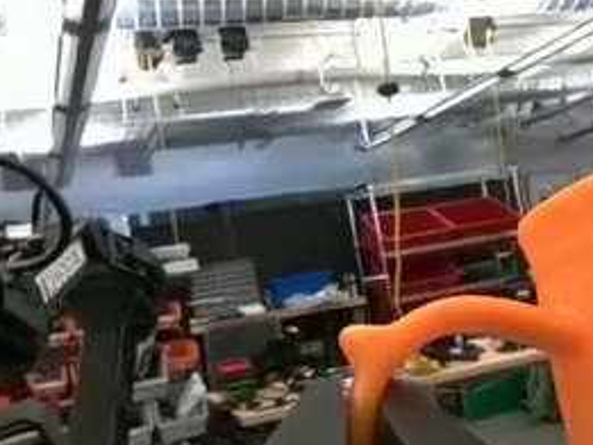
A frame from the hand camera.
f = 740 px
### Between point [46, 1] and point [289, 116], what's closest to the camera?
point [46, 1]

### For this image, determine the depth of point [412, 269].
roughly 12.5 ft

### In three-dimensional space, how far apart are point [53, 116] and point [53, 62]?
roughly 1.1 ft

